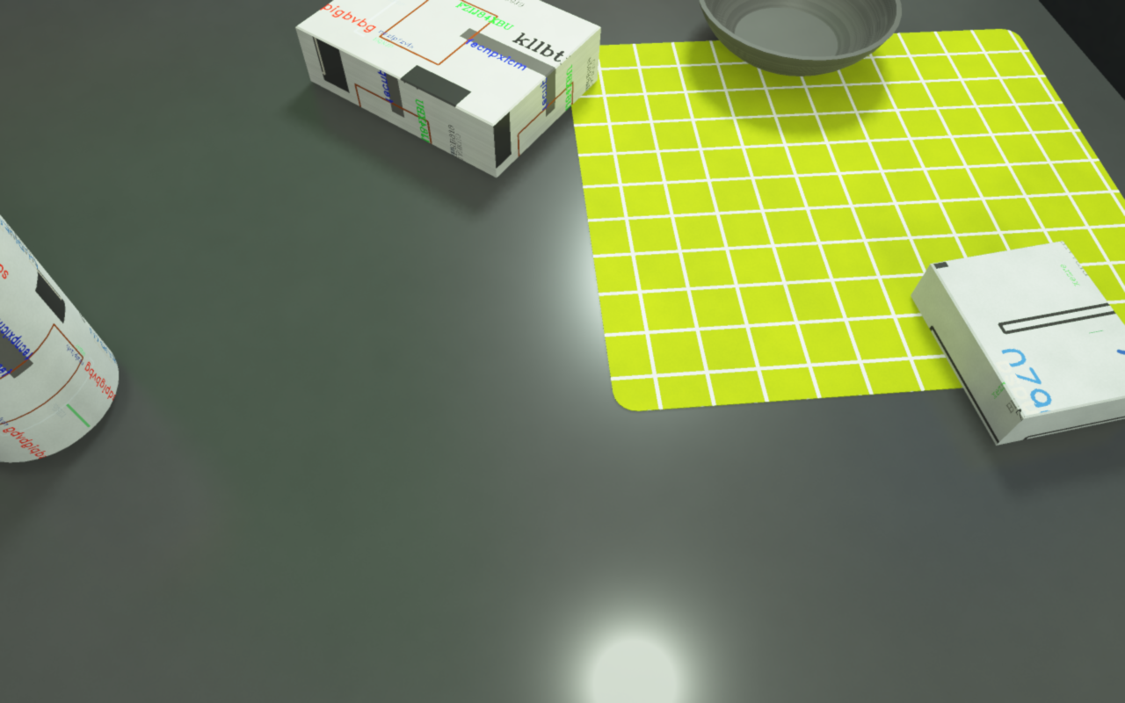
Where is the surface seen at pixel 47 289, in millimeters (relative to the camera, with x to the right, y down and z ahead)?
(-199, -24, 314)

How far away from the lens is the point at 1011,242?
0.43 m

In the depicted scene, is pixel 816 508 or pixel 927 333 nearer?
pixel 816 508

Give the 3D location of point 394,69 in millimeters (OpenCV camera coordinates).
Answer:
(-90, -151, 436)

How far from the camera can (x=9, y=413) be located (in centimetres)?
31.5

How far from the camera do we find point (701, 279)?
1.345 ft

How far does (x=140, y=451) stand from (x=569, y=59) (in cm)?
29.3

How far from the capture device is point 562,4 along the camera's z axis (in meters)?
0.54

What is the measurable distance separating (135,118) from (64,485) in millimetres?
230

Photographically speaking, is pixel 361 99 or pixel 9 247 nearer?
pixel 9 247

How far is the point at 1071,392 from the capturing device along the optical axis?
0.35m

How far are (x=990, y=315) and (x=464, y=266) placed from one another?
0.25 metres

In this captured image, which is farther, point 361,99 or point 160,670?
point 361,99

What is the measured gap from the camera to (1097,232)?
0.43 meters

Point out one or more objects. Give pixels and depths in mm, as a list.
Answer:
- bowl [802,32]: 516 mm

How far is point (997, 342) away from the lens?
360 mm

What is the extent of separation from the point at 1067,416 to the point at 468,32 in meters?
0.35

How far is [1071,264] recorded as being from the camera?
15.19 inches
